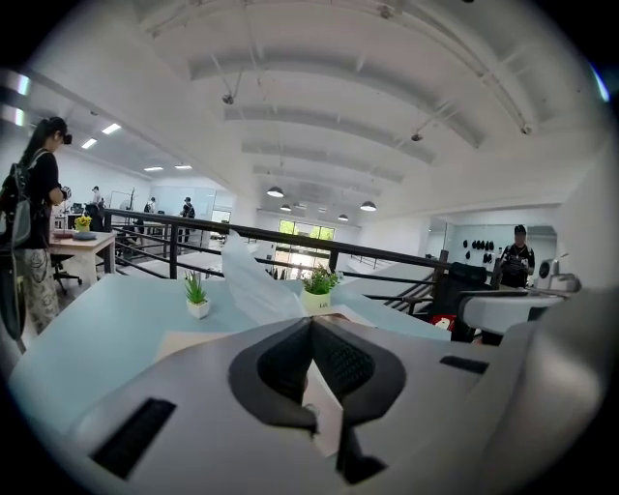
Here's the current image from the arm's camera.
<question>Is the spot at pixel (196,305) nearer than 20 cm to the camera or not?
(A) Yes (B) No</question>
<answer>B</answer>
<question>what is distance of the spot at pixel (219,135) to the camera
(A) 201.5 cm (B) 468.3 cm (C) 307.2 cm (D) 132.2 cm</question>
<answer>C</answer>
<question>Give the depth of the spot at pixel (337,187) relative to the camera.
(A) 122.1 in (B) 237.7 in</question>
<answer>B</answer>
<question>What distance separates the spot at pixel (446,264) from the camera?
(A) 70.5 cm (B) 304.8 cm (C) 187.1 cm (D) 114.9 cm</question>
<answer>D</answer>
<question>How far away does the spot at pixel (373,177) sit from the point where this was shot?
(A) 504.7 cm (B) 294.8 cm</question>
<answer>A</answer>
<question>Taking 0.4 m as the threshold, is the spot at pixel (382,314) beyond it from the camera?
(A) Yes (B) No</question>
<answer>A</answer>
